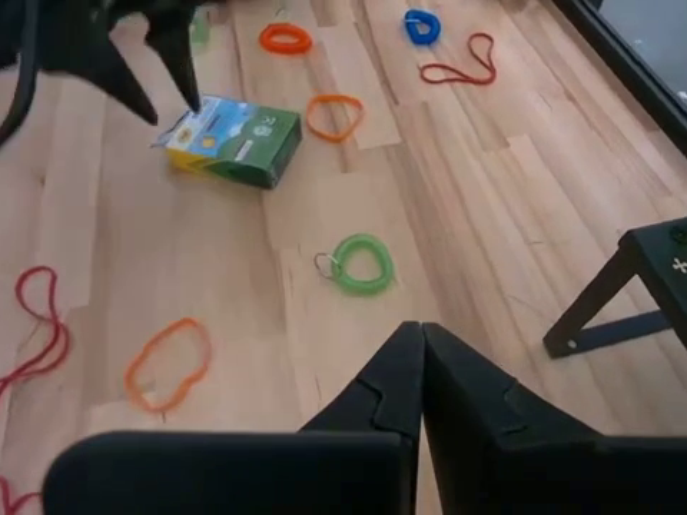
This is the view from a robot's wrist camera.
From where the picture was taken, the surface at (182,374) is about 0.323 m away.
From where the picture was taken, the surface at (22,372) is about 0.332 m away.
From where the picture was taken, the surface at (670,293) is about 0.185 m away.
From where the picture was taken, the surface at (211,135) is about 0.411 m away.
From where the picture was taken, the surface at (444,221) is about 0.380 m away.
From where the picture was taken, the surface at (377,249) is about 0.368 m away.
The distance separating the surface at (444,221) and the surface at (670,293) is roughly 0.208 m.
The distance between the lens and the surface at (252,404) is 0.309 m.
